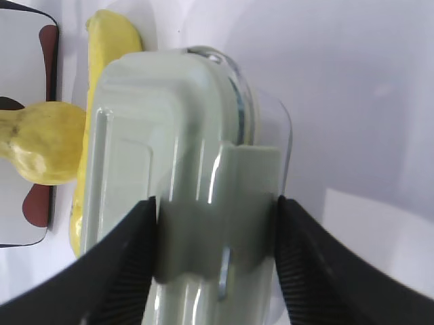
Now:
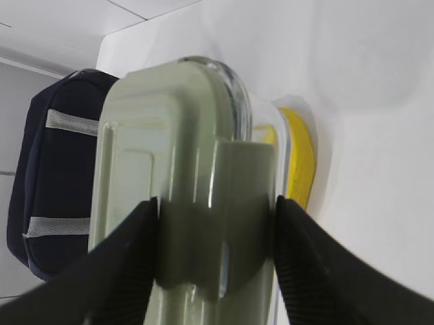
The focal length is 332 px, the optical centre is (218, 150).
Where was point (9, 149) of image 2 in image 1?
out of view
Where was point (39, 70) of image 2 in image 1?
out of view
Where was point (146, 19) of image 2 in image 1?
out of view
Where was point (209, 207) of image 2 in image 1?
moved
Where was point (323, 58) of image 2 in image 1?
out of view
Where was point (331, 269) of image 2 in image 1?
on the gripper
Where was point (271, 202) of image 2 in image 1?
on the gripper
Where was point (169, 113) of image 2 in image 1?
moved
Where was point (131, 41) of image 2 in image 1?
out of view
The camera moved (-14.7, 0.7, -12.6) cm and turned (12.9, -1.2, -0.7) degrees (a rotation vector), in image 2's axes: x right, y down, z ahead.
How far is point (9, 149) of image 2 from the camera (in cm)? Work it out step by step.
Same point in image 1: out of view, so can't triangulate
Depth ≈ 106.8 cm
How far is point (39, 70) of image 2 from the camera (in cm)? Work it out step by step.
Same point in image 1: out of view, so can't triangulate
Depth ≈ 116.1 cm
